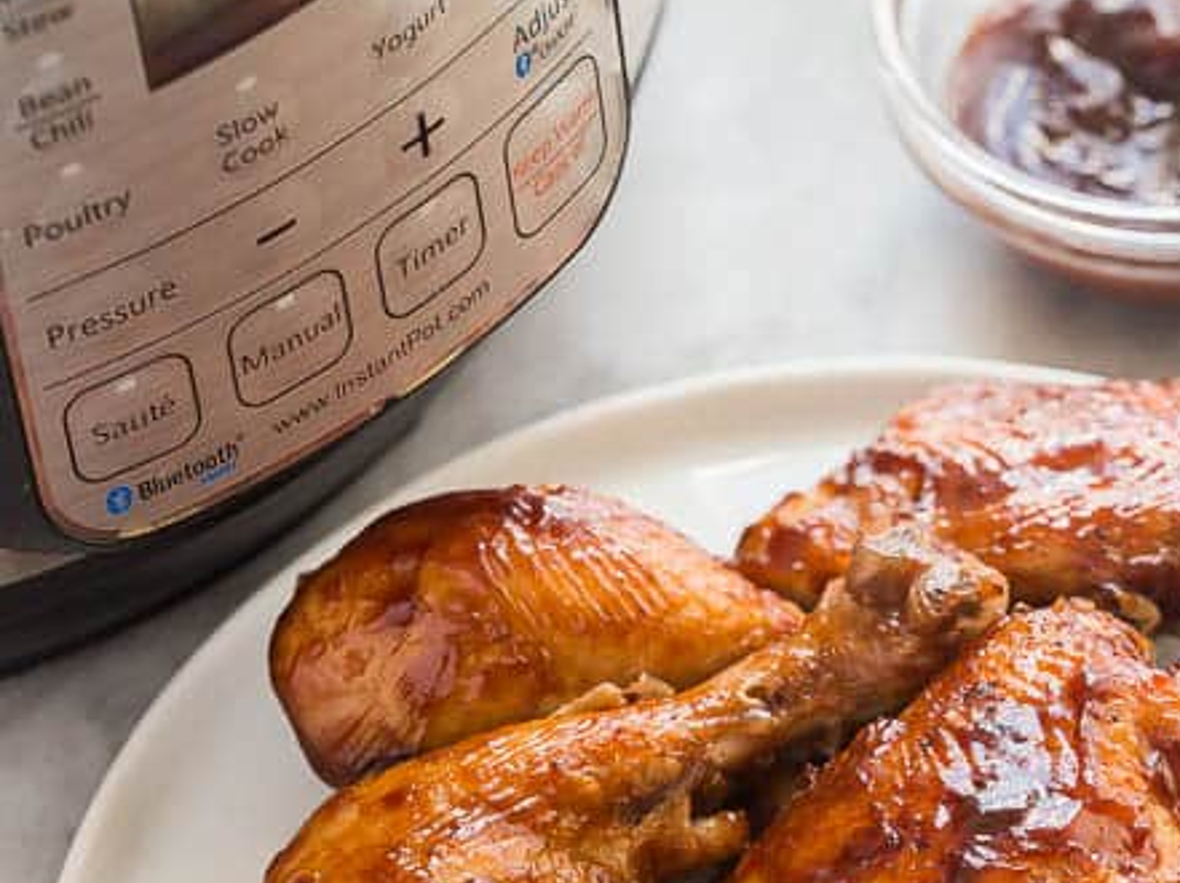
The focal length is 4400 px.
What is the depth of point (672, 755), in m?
0.65
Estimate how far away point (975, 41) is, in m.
0.80
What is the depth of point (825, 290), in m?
0.80
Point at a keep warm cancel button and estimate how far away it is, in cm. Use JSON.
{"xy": [555, 145], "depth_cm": 65.6}
